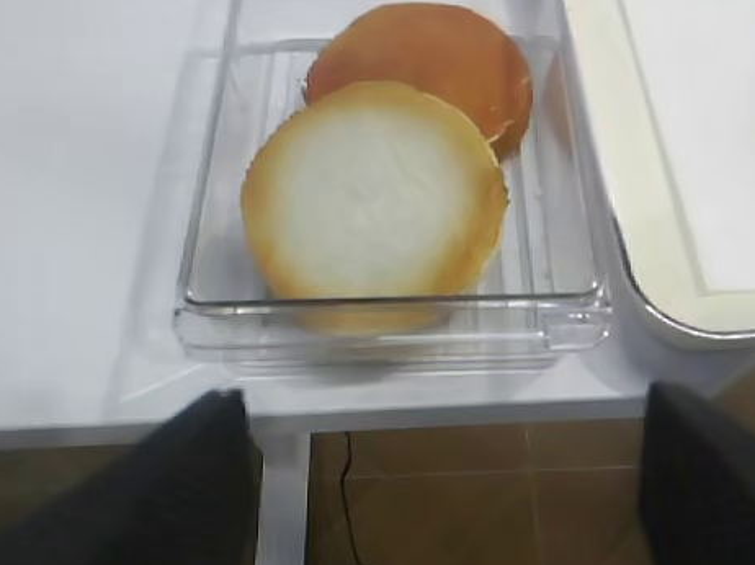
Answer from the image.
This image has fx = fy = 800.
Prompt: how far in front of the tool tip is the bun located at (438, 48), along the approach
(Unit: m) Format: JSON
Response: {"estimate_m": 0.255}

